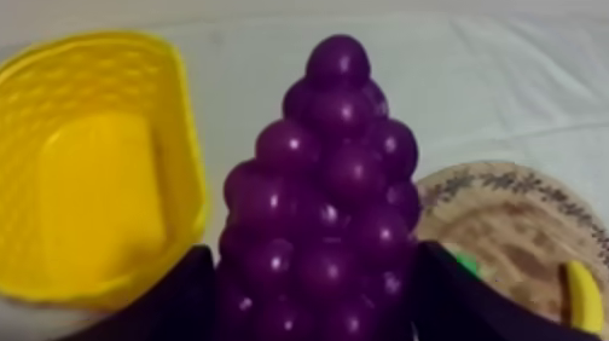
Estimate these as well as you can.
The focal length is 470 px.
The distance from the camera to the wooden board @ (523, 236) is 46.0 centimetres.
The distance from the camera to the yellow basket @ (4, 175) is 35.3 centimetres.
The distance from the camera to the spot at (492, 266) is 44.1 centimetres.
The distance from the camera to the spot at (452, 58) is 57.4 centimetres.
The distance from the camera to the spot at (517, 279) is 43.6 centimetres.
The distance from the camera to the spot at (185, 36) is 53.3 centimetres.
